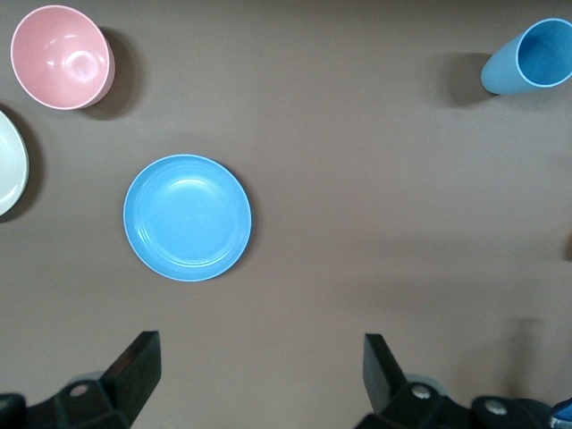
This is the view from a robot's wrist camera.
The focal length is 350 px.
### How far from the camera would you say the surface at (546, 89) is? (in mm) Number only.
515

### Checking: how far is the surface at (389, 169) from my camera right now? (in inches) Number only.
21.1

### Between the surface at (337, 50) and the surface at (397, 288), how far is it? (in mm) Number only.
383

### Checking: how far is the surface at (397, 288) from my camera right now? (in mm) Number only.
564

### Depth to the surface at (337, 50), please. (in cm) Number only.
51.1

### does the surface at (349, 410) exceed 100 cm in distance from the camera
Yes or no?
no

